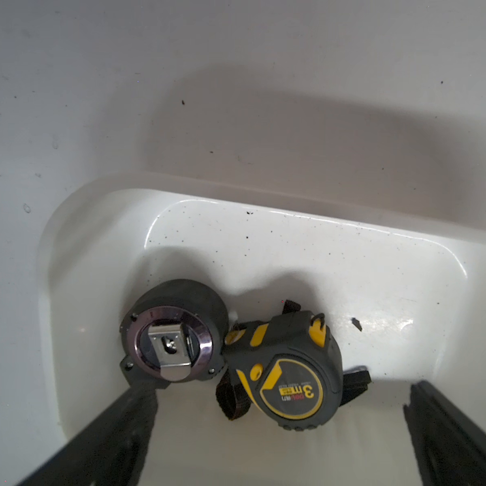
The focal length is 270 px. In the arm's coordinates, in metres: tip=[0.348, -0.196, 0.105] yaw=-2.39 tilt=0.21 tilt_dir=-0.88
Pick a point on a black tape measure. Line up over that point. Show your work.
Black tape measure: at (282, 355)
Going straight down, the gripper lands at: (280, 283)
Gap right in the picture ≈ 0.001 m
Gap up in the picture ≈ -0.021 m
Picture right, in the arm's axes = (cos(yaw), sin(yaw)) = (cos(-2.39), sin(-2.39)) = (-0.731, -0.683)
Picture up, in the arm's axes = (-sin(yaw), cos(yaw)) = (0.683, -0.731)
Move = gap right · picture right + gap up · picture up = 0.001 · (-0.731, -0.683) + (-0.021) · (0.683, -0.731) = (-0.015, 0.015) m
Target = tip + move = (0.348, -0.196) + (-0.015, 0.015) = (0.333, -0.181) m
Length of the move = √((-0.015)² + 0.015²) = 0.021 m
Already lined up (within 0.02 m)? 0.021 ≥ 0.02, so no
